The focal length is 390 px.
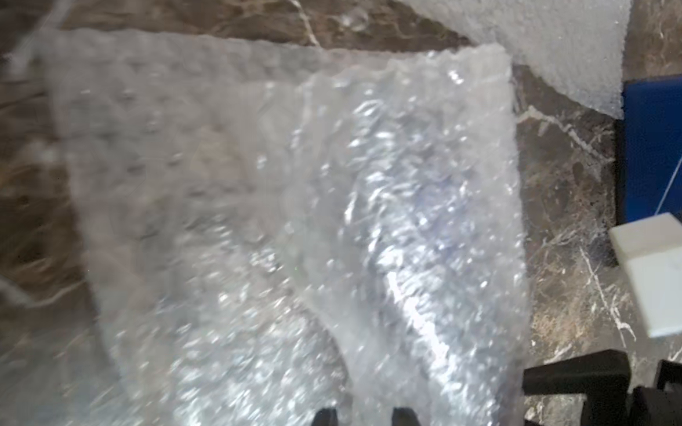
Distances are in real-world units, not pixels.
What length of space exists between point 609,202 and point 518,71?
0.547 feet

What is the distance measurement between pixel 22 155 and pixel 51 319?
0.145 ft

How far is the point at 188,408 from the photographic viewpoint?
0.14 m

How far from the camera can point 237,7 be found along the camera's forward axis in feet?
0.45

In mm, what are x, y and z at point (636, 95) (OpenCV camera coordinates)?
(232, -86, 291)

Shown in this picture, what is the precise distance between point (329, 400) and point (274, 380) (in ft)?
0.10

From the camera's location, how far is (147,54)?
0.404 ft

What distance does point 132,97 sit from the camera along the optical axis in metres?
0.12

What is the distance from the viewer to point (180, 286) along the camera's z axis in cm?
13.6

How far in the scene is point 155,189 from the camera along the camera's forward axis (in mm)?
128

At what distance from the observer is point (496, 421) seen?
0.18 meters

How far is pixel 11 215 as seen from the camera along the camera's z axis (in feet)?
0.36

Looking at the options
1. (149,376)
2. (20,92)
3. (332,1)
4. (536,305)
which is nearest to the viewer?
(20,92)

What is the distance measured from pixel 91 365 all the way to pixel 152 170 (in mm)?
59

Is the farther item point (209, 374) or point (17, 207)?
point (209, 374)

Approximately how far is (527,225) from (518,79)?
8.8 centimetres

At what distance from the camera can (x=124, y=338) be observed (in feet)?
0.42

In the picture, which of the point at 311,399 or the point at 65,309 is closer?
the point at 65,309

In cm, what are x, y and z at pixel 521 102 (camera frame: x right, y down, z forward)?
(11.1, -6.3, 23.2)

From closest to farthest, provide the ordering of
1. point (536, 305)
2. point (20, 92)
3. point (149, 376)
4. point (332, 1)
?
point (20, 92)
point (149, 376)
point (332, 1)
point (536, 305)

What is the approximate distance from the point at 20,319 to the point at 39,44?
7.1cm

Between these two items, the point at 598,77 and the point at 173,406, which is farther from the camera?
the point at 598,77

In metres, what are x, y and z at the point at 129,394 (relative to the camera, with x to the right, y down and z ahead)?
(-0.068, 0.055, 0.131)
